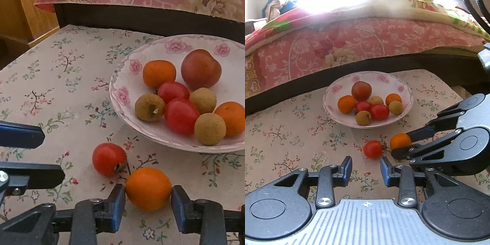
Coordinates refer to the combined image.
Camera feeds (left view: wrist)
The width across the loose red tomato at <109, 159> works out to 1.1 inches.
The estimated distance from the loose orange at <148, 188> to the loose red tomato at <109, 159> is 2.1 inches.
